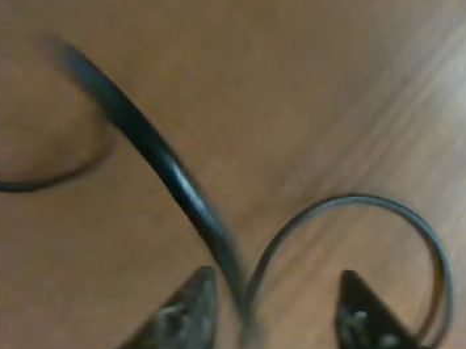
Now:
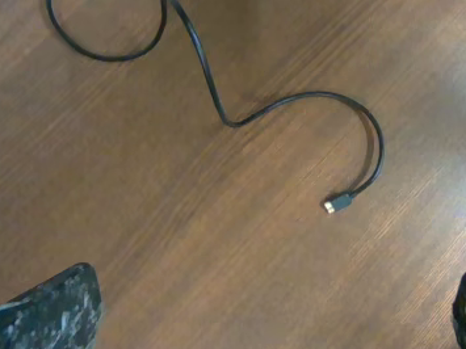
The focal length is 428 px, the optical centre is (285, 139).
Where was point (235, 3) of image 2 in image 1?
[214, 40]
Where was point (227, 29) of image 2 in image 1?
[204, 92]
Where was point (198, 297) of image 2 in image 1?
out of view
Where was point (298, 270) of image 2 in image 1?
out of view
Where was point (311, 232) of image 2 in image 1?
out of view
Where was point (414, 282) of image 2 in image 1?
out of view
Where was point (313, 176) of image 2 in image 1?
out of view
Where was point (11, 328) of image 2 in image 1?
on the gripper
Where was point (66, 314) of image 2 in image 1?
on the gripper
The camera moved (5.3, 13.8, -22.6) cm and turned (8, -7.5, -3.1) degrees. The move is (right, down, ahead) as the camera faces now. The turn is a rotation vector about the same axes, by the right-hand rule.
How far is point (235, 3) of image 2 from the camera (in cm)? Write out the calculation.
Match in image 1: (214, 40)
Lens distortion: small
Without the rotation = (214, 40) rotated by (-8, 7.5, 3.1) degrees = (275, 100)
Shift in y = 100 - 3 = 97 px
Pixels from centre = 100 - 139 = -39 px
Depth = (focal length * move down - pixels from centre * move ahead) / shift = (428 * 13.8 - (-39) * (-22.6)) / 97 = (5906.4 - 881.4) / 97 = 5025 / 97 = 51.8 cm
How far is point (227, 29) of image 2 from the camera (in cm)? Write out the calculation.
Match in image 1: (204, 92)
Lens distortion: small
Without the rotation = (204, 92) rotated by (-8, 7.5, 3.1) degrees = (262, 150)
Shift in y = 150 - 29 = 121 px
Pixels from centre = 150 - 139 = 11 px
Depth = (focal length * move down - pixels from centre * move ahead) / shift = (428 * 13.8 - 11 * (-22.6)) / 121 = (5906.4 - (-248.6)) / 121 = 6155 / 121 = 50.9 cm
